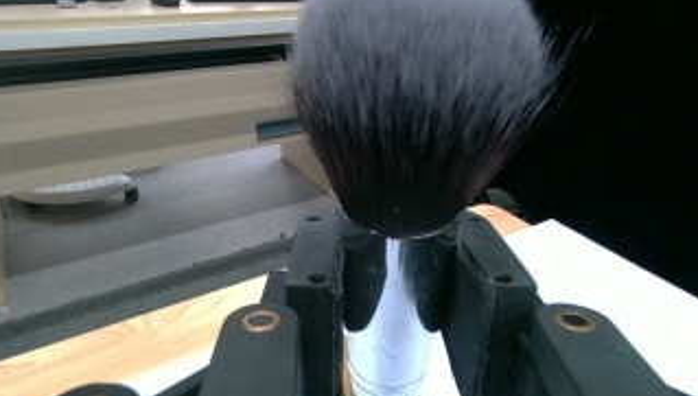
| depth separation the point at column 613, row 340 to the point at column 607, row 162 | 1.2 m |
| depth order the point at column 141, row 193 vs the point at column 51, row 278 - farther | the point at column 141, row 193 |
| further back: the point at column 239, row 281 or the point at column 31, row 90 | the point at column 239, row 281 |
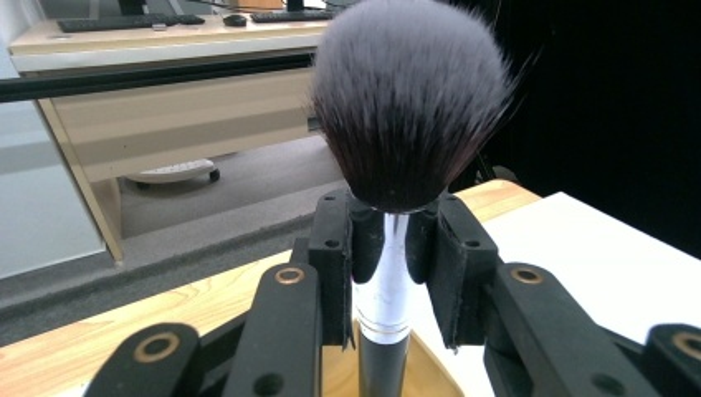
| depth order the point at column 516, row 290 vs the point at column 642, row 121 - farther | the point at column 642, row 121 |
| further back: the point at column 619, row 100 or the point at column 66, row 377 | the point at column 619, row 100 |
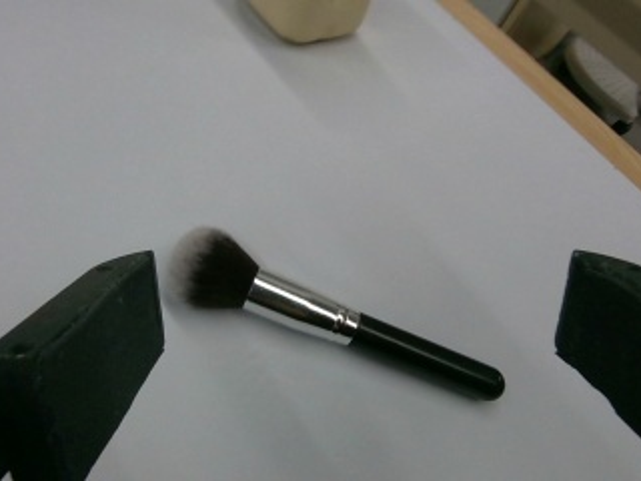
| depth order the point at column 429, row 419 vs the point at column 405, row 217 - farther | the point at column 405, row 217 |
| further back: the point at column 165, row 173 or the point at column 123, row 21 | the point at column 123, row 21 |
